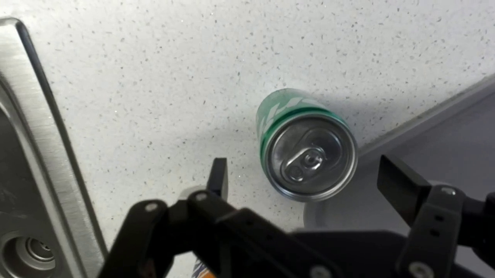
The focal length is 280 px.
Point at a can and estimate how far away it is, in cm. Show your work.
Position in the image: (308, 146)
Endpoints: (259, 150), (354, 138)
Apparent size = √((354 - 259)² + (150 - 138)²) = 96 px
Physical size ≈ 5.8 cm
Distance from the camera = focal length · physical size / apparent size = 280 · 5.8 / 96 = 16.9 cm
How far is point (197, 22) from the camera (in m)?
0.239
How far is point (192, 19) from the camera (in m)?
0.239
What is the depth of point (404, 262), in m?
0.074
